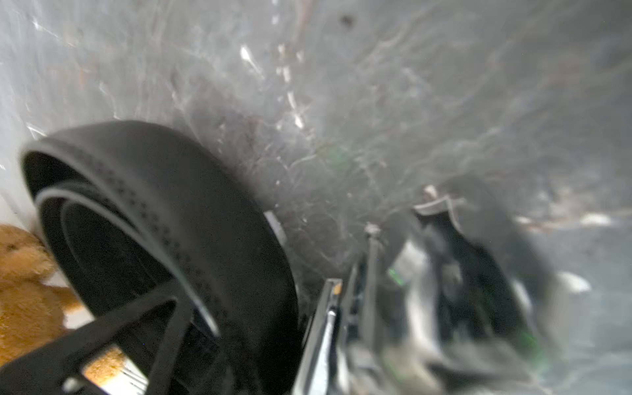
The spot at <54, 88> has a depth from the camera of 0.140 metres.
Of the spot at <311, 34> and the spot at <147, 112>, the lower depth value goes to the spot at <311, 34>.
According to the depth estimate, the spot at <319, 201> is 0.079 metres from the camera.
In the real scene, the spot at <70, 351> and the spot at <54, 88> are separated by 0.146 metres, point to point.
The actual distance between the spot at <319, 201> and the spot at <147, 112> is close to 0.093 metres.
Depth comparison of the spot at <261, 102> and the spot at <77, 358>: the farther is the spot at <77, 358>.
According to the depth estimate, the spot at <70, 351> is 0.099 metres from the camera.
